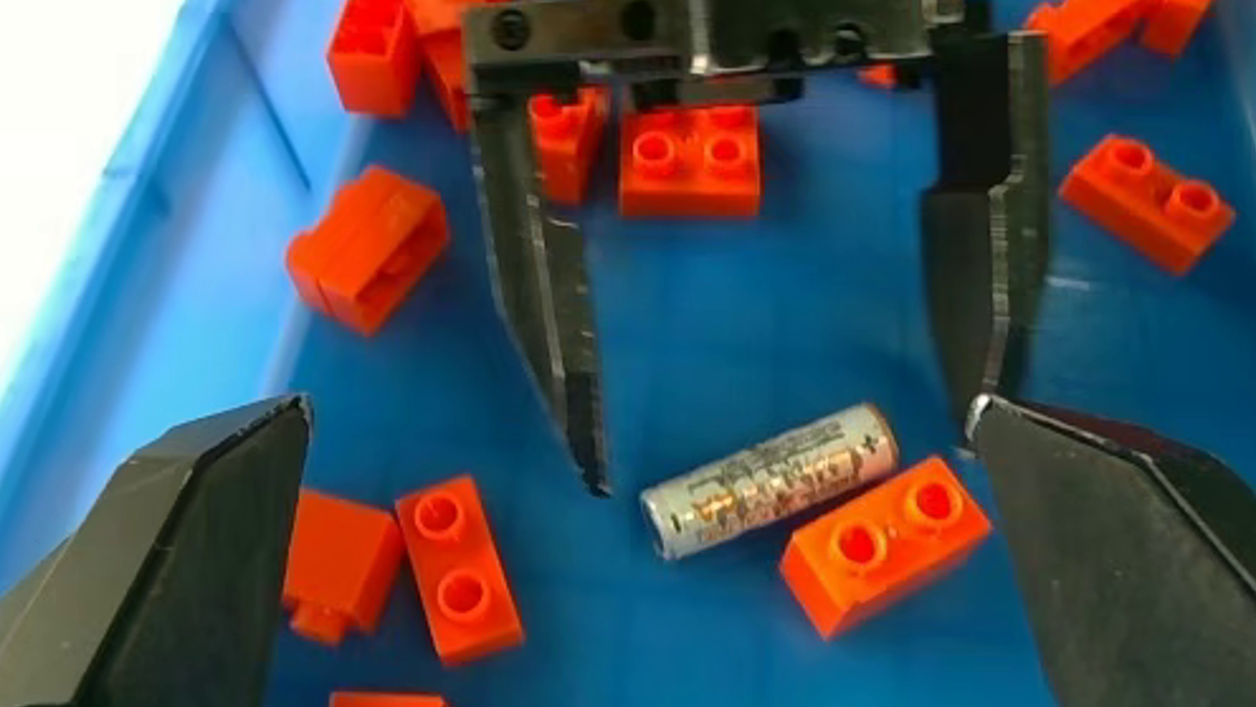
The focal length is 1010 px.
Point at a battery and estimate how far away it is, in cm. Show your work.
Pixel: (847, 452)
Edges: (652, 529), (889, 433)
Apparent span = sqrt((889 - 652)^2 + (529 - 433)^2) = 256 px
Actual span: about 4.6 cm
Distance = focal length * actual span / apparent span = 1010 * 4.6 / 256 = 18.1 cm
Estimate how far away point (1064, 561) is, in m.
0.084
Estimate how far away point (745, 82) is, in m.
0.163
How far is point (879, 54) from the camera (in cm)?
14.2
